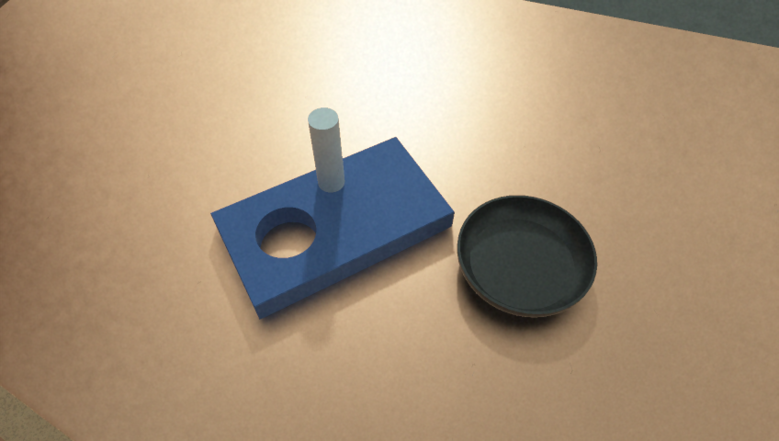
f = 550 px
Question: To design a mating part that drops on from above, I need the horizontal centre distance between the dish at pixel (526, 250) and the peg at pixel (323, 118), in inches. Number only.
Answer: 4.7

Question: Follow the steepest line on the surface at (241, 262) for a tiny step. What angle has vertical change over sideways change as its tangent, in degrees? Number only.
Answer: 0

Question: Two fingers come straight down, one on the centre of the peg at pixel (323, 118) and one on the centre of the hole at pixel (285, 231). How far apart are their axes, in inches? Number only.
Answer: 1.7

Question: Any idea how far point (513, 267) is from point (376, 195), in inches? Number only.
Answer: 3.5

